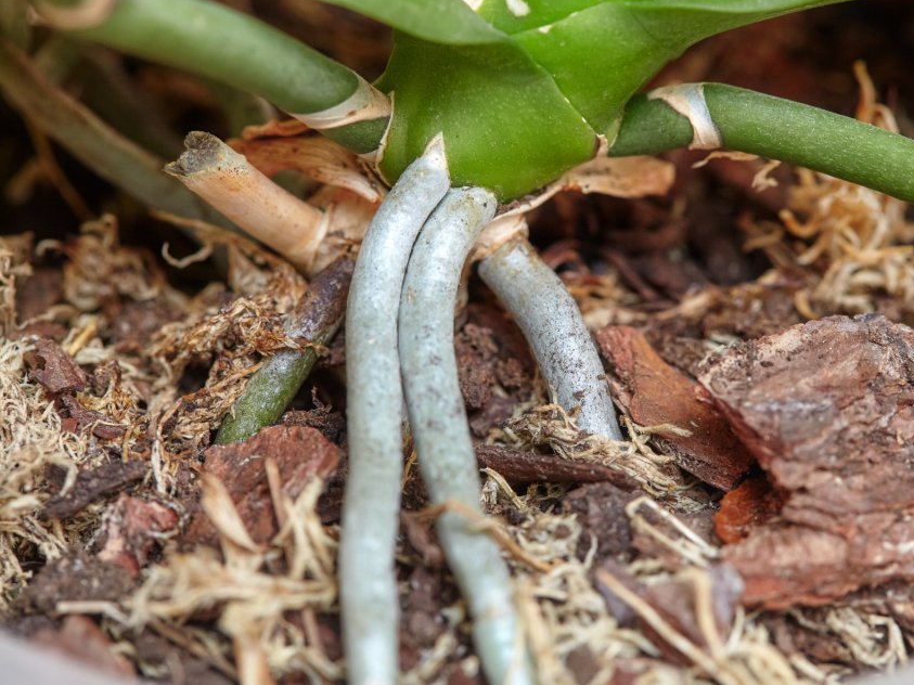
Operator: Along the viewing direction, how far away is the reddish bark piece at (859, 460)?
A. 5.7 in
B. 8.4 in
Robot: A. 5.7 in
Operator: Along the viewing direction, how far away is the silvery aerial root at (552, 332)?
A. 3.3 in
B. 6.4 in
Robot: B. 6.4 in
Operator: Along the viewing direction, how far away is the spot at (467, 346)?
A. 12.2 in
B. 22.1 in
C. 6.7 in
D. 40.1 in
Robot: C. 6.7 in
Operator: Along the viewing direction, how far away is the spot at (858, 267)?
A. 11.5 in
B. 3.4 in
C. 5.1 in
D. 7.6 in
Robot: D. 7.6 in
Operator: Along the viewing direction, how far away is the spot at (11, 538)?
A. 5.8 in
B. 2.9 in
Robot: A. 5.8 in
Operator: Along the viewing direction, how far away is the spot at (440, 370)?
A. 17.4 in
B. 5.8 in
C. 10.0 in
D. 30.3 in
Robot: B. 5.8 in
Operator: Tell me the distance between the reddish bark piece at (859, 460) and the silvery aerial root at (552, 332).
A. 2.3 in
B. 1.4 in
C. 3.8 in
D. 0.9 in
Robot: B. 1.4 in
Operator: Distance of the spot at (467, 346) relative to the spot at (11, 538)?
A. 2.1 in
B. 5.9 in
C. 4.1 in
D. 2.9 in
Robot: A. 2.1 in
